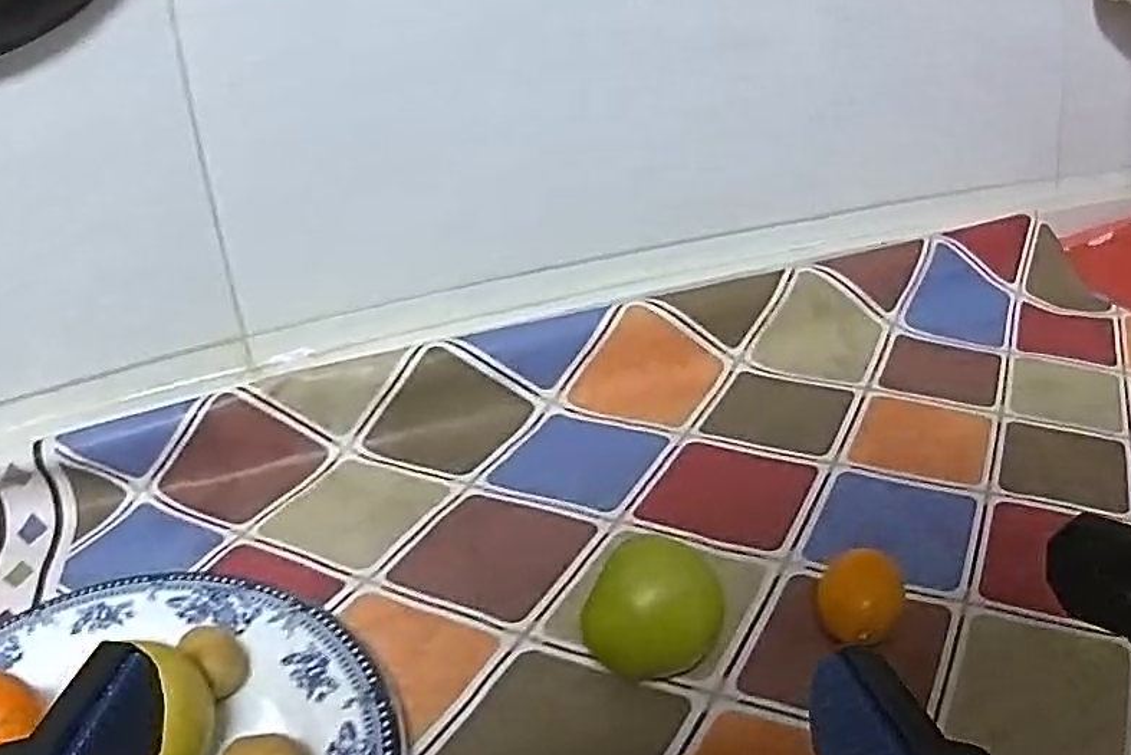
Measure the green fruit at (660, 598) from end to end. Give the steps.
Actual span ≈ 4.9 cm
Edges: (622, 676), (687, 546)
Span in pixels = sqrt((687 - 622)^2 + (676 - 546)^2) = 145 px
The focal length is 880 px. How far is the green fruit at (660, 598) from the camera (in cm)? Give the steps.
Distance = focal length * actual span / span in pixels = 880 * 4.9 / 145 = 29.7 cm
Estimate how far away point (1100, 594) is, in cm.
11.7
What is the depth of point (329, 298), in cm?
45.7
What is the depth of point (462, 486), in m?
0.418
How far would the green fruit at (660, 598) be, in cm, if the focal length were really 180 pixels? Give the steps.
Distance = focal length * actual span / span in pixels = 180 * 4.9 / 145 = 6.1 cm
